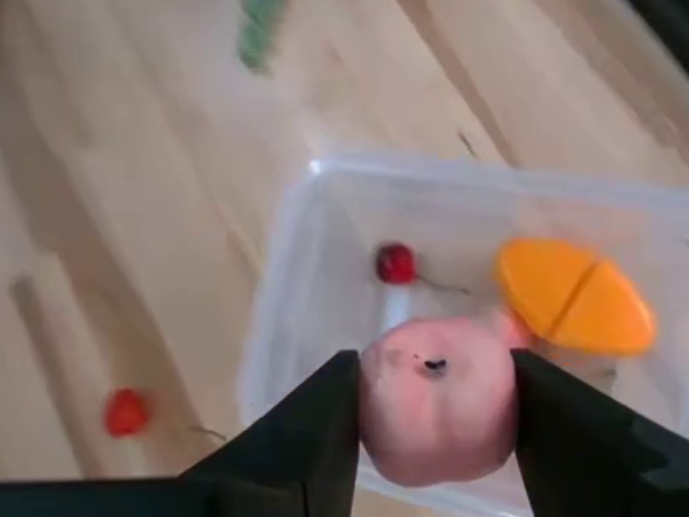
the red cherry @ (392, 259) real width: 2.0 centimeters
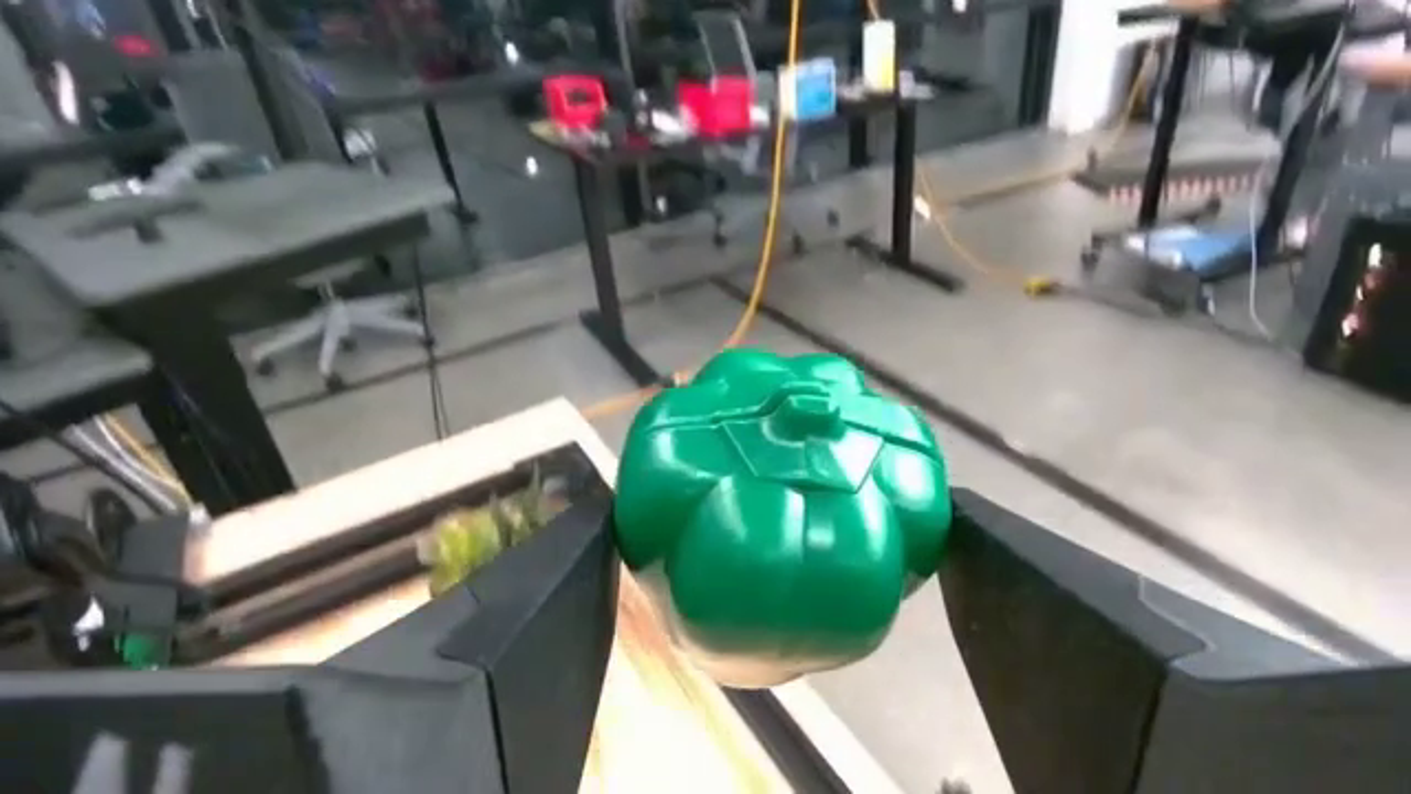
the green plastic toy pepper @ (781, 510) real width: 4.4 centimeters
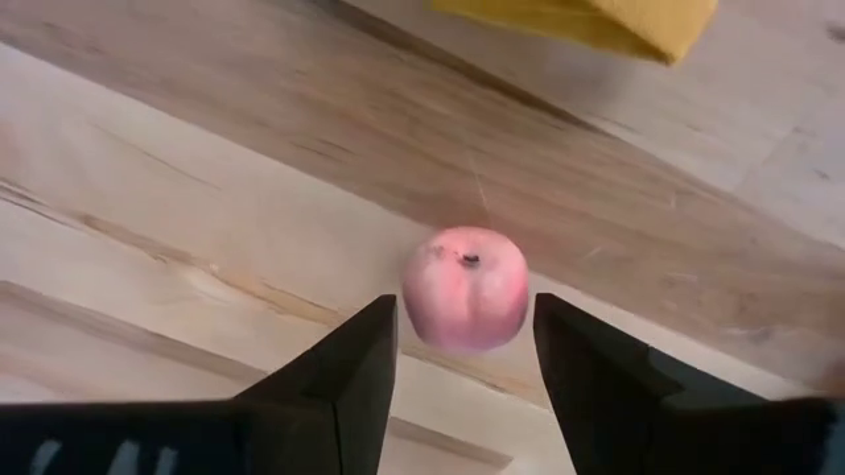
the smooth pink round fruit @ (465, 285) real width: 2.8 centimeters
